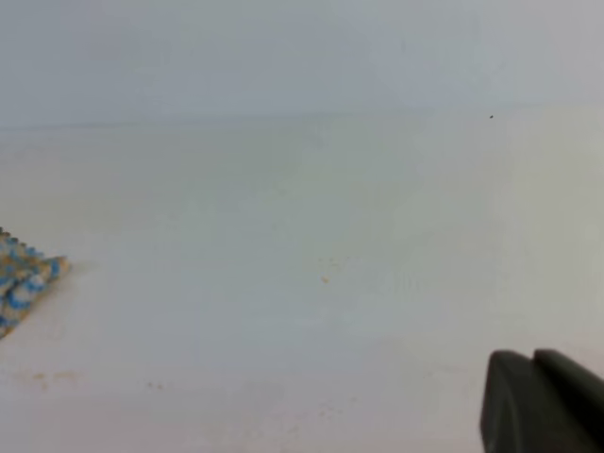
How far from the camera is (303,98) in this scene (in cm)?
61.1

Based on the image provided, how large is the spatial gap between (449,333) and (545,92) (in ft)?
1.25

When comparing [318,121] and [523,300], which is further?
[318,121]

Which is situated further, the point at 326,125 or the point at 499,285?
the point at 326,125

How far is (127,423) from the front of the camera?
0.32 m

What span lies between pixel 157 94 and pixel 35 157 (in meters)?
0.13

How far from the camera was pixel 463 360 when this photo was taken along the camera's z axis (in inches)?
14.07

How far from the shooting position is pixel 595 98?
0.64 metres

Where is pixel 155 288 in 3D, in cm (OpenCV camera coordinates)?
(-9.6, 3.2, 40.6)

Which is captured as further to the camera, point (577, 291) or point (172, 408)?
point (577, 291)

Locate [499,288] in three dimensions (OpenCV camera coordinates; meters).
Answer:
(0.147, 0.032, 0.409)

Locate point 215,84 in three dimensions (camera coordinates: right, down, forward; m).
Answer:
(-0.078, -0.163, 0.592)

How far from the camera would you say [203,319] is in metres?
0.38

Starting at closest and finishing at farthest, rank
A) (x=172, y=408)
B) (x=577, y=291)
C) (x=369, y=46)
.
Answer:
(x=172, y=408) → (x=577, y=291) → (x=369, y=46)

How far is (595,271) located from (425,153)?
0.20 metres

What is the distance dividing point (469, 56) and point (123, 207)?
1.242ft

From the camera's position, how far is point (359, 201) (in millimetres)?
491

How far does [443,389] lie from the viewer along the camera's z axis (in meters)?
0.34

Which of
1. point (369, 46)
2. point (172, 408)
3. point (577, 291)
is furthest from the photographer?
point (369, 46)

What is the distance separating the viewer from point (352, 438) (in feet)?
1.03

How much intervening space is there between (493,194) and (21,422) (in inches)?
15.64

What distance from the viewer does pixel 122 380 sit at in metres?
0.34

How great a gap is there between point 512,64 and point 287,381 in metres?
0.44
